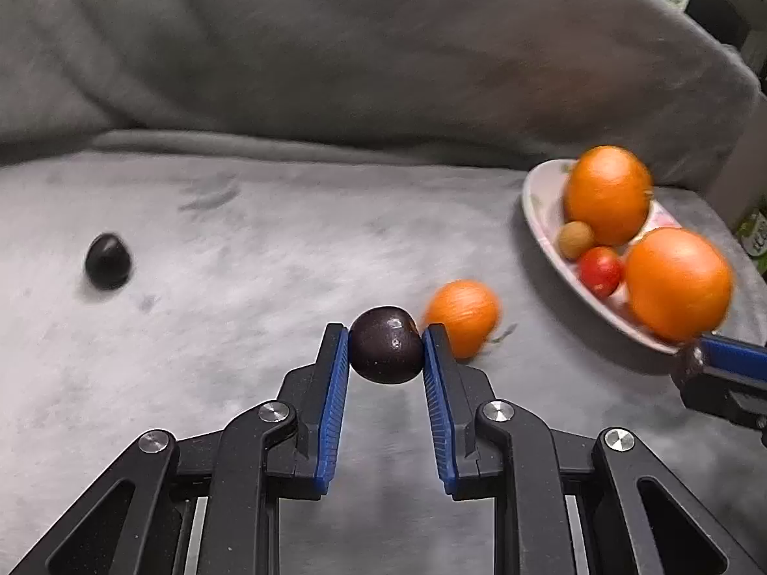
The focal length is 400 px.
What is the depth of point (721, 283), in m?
0.161
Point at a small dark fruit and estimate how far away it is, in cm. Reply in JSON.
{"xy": [109, 262], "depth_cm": 15.3}
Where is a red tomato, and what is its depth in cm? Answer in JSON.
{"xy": [601, 268], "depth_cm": 22.1}
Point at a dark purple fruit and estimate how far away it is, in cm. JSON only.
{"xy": [384, 350], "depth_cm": 11.4}
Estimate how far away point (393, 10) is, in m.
0.200
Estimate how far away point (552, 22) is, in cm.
22.2
